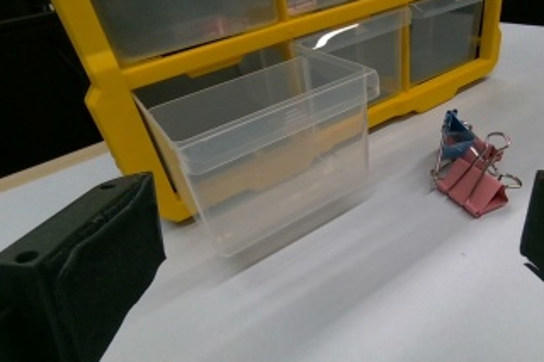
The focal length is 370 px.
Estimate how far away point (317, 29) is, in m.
0.28
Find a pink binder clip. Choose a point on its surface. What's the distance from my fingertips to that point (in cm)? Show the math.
Where the fingertips would meet: pixel (349, 190), depth ≈ 11.2 cm
Pink binder clip: pixel (475, 187), depth ≈ 25.2 cm
Ahead = object depth − fingertip depth = 25.2 − 11.2 = 14.0 cm
Right of the fingertips ≈ 9.9 cm
Down from the fingertips ≈ 0.1 cm
Distance = √(ahead² + right² + down²) = √(14.0² + 9.9² + 0.1²) = 17.1 cm
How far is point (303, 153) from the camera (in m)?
0.21
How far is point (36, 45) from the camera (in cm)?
127.4
